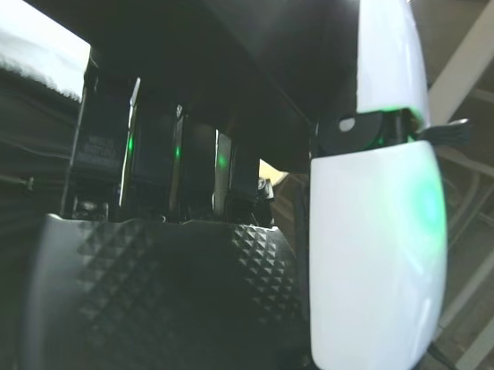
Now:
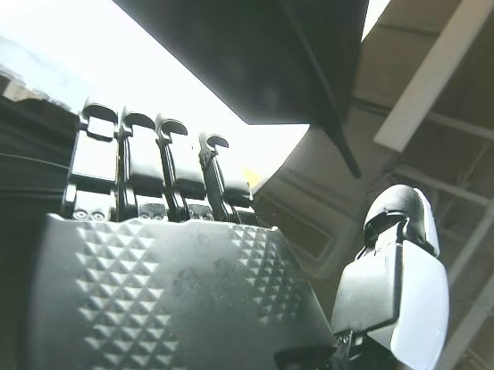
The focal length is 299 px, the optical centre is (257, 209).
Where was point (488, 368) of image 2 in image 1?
out of view
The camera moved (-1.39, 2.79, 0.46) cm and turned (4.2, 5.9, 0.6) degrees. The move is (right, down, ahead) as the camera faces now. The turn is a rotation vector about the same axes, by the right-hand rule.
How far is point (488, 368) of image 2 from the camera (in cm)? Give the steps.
Match in image 1: out of view, so can't triangulate
Depth ≈ 204.4 cm
